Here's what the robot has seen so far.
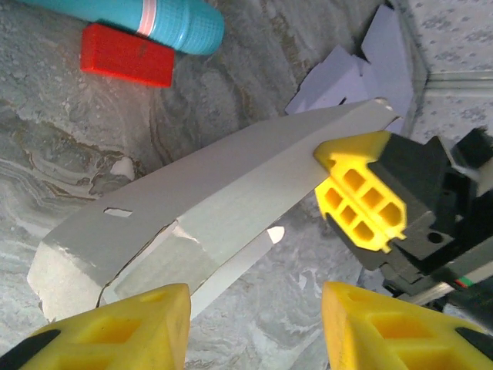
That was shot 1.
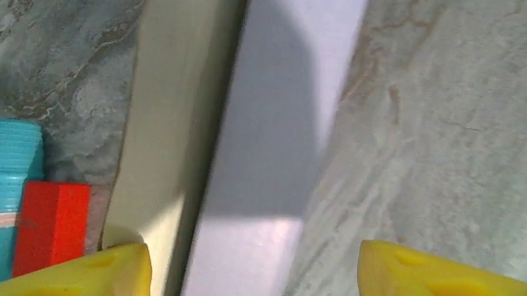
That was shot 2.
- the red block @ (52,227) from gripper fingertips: 7.5 in
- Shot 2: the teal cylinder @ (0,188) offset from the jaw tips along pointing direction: 5.0 in
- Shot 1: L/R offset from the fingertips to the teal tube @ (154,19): left 2.8 in
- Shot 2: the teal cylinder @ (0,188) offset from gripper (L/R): left 6.2 in
